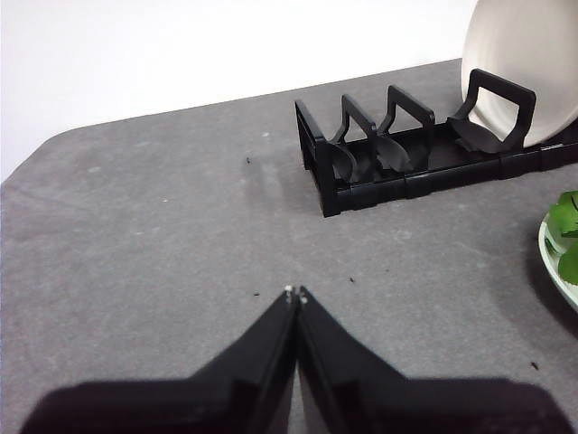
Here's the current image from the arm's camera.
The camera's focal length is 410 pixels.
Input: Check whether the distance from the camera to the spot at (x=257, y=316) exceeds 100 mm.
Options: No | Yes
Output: Yes
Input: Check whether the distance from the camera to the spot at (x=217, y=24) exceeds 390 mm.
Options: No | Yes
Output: Yes
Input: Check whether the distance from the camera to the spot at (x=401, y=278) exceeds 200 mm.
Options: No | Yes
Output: Yes
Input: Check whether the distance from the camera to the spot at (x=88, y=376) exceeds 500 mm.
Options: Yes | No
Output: No
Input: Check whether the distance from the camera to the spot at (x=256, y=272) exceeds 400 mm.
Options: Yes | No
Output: No
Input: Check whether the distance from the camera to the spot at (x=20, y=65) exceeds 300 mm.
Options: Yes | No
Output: Yes
